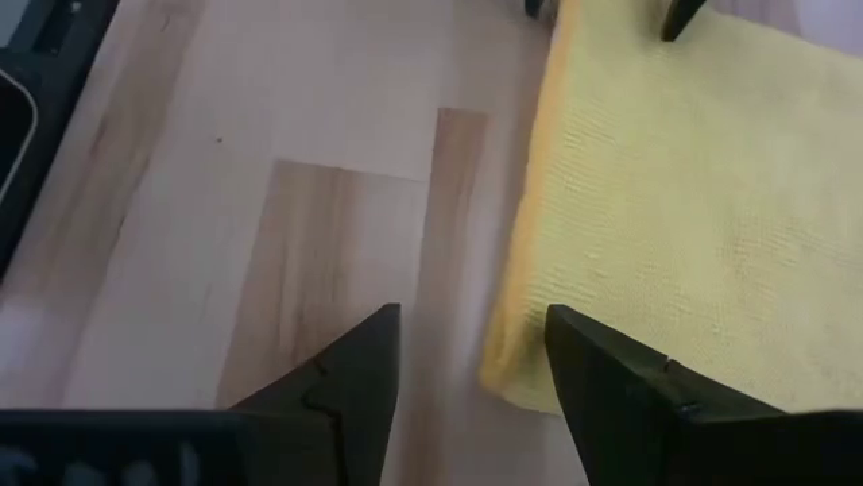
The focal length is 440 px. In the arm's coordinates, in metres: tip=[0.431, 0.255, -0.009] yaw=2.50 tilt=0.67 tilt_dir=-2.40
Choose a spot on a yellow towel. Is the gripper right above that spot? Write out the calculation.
Yellow towel: pixel (688, 234)
Spot straight below the gripper: (471, 320)
Offset right in the picture ≈ 0.065 m
Offset up in the picture ≈ 0.026 m
Picture right, in the arm's axes = (cos(yaw), sin(yaw)) = (cos(2.50), sin(2.50)) = (-0.801, 0.598)
Picture up, in the arm's axes = (-sin(yaw), cos(yaw)) = (-0.598, -0.801)
Move = offset right × picture right + offset up × picture up = 0.065 × (-0.801, 0.598) + 0.026 × (-0.598, -0.801) = (-0.068, 0.018) m
Goal = tip + move = (0.431, 0.255) + (-0.068, 0.018) = (0.363, 0.273) m
Distance to move = √((-0.068)² + 0.018²) = 0.070 m
Lined up (within 0.02 m)? 0.070 ≥ 0.02, so no
